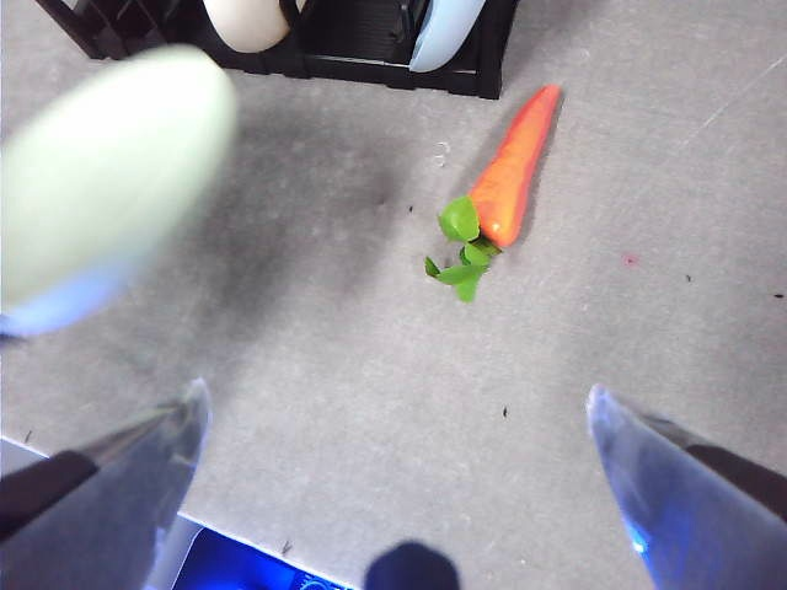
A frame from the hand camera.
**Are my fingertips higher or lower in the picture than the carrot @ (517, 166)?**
Lower

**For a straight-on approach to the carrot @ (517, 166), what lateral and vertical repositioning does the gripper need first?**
Right by 0.079 m / up by 0.015 m

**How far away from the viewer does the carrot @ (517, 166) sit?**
0.384 m

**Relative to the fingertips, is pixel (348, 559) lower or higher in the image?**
Lower

